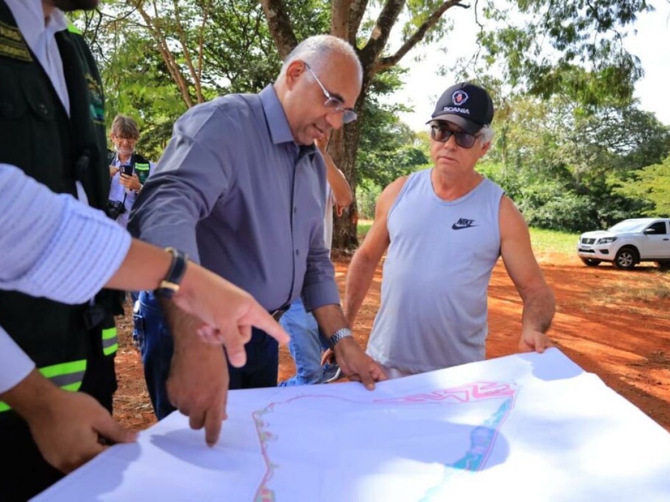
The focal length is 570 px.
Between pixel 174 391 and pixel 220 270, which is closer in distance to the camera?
pixel 174 391

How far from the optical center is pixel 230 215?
1.80 metres

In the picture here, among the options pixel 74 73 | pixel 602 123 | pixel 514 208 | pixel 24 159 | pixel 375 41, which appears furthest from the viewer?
pixel 602 123

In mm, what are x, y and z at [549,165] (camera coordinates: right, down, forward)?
(12803, -5124, 33776)

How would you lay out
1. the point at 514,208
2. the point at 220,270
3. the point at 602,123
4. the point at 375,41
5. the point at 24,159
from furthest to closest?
the point at 602,123, the point at 375,41, the point at 514,208, the point at 220,270, the point at 24,159

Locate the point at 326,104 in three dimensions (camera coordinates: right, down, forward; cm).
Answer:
(-3, -50, 195)

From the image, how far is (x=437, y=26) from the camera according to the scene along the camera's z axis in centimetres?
1560

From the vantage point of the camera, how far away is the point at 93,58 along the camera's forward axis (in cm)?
151

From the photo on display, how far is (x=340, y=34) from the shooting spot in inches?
365

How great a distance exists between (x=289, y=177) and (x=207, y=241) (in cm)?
38

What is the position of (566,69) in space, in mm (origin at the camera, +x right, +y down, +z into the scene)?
(5135, -4014, 12513)

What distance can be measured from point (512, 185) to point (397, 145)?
464 inches

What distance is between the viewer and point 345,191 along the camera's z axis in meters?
4.54

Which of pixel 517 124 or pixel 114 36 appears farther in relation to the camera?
pixel 517 124

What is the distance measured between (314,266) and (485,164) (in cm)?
4050

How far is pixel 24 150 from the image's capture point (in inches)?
43.9

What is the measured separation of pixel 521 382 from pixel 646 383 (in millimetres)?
5015

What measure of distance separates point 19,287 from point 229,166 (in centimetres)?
97

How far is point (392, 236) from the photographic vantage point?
2583 mm

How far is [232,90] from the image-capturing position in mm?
17934

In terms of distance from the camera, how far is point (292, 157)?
6.71 feet

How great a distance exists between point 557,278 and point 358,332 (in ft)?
26.2

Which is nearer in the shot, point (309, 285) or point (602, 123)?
point (309, 285)
